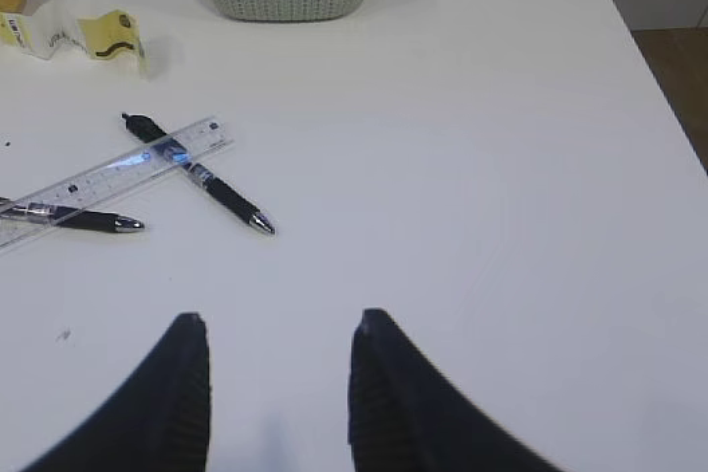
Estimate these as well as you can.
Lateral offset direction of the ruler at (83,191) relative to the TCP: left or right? left
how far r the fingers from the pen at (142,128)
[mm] 343
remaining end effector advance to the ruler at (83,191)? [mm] 276
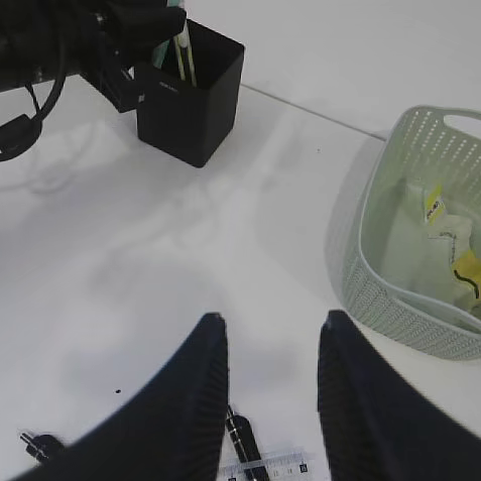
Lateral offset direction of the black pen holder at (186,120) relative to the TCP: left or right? left
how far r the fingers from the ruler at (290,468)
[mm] 271
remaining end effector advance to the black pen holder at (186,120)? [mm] 347
